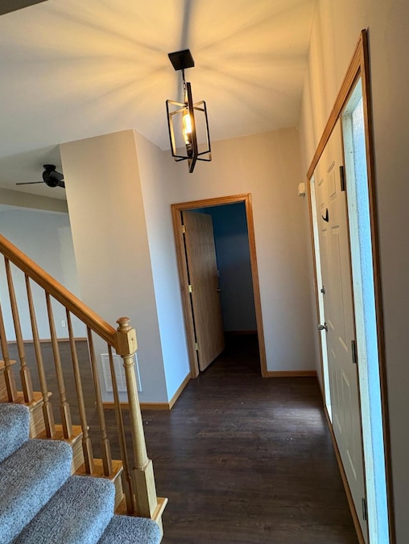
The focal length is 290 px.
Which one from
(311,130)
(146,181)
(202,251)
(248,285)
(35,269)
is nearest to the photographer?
(35,269)

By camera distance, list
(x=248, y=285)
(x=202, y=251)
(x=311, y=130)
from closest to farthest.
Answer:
(x=311, y=130) → (x=202, y=251) → (x=248, y=285)

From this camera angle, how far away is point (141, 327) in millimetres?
2925

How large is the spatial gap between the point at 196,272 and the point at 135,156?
61.1 inches

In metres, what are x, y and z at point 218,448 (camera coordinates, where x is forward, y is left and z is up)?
(2.25, -0.12, -1.35)

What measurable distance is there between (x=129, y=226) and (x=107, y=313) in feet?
2.91

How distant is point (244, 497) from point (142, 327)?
1647 mm

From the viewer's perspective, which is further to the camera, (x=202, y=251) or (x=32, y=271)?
(x=202, y=251)

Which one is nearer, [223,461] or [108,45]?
[108,45]

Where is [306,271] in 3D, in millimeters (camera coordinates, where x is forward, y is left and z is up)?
(3072, -1099, 6)

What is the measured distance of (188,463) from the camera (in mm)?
2142

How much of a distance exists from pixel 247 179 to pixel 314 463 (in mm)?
2617

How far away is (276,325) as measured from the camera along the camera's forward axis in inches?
127

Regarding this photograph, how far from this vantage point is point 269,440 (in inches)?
88.9

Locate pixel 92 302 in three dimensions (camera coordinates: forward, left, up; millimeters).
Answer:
(3001, 1094, -306)

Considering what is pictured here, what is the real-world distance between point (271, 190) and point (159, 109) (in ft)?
4.48

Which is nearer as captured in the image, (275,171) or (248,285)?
(275,171)

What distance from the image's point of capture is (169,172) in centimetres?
335

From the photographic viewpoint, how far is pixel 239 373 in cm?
352

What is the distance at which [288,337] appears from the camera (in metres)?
3.21

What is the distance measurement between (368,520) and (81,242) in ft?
9.59

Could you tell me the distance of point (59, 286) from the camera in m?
1.60

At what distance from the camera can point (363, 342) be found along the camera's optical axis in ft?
4.05
